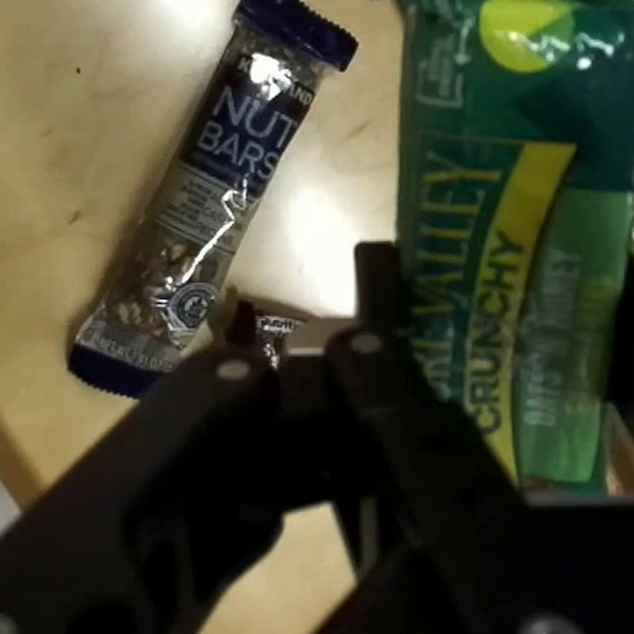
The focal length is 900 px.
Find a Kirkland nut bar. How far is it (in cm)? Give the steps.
Position in the image: (290, 43)
Endpoints: (114, 391), (306, 7)
Span in pixels = √((306 − 114)² + (391 − 7)²) = 429 px
True span ≈ 15.7 cm
Distance from the camera = focal length × true span ÷ span in pixels = 900 × 15.7 ÷ 429 = 32.9 cm
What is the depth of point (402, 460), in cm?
9.3
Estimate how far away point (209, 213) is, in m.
0.324
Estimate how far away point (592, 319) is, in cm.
14.5
